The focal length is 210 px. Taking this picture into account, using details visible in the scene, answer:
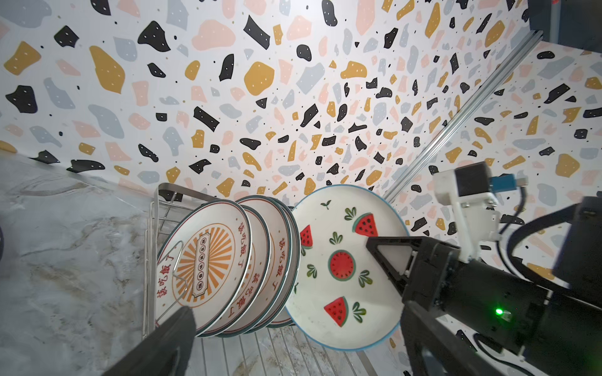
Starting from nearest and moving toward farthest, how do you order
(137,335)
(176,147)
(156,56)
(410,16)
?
1. (137,335)
2. (156,56)
3. (176,147)
4. (410,16)

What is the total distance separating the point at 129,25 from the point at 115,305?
0.393 m

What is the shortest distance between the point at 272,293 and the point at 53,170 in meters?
0.450

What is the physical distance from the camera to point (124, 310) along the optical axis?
28.3 centimetres

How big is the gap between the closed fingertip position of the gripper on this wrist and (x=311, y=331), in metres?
0.219

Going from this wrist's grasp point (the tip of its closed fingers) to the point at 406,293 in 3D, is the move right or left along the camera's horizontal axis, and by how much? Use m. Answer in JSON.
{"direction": "right", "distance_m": 0.107}

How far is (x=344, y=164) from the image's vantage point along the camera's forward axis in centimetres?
67.7

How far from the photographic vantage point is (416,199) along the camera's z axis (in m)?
0.780

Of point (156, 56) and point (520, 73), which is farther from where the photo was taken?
point (520, 73)

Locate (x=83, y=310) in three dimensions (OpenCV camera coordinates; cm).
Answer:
(-26.3, 12.8, 25.8)

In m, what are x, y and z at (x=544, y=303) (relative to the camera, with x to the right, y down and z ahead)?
(0.185, 0.073, 0.157)

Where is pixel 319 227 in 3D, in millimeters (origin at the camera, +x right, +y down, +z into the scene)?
(35, 44, 329)

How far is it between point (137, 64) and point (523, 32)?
1.056 metres

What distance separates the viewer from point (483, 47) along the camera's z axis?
0.631 meters

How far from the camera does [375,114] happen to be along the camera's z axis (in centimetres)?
61.7

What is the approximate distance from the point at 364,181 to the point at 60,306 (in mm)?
747

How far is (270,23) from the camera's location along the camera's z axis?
40.2 centimetres

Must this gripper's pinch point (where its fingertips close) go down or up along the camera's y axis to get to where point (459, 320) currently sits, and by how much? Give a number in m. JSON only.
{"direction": "down", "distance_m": 0.054}

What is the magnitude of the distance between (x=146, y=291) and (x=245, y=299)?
159 millimetres

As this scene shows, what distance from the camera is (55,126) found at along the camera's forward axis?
0.363 m

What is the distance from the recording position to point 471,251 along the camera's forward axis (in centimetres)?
20.1

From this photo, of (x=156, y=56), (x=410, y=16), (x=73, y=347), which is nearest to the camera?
(x=73, y=347)

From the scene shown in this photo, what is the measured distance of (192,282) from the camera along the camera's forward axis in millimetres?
292

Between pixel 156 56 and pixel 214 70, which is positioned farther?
pixel 214 70

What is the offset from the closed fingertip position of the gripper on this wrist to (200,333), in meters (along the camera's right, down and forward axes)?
(-0.106, 0.089, 0.139)

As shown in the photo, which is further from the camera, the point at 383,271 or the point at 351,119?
the point at 351,119

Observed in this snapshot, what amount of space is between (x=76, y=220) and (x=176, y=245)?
0.515 ft
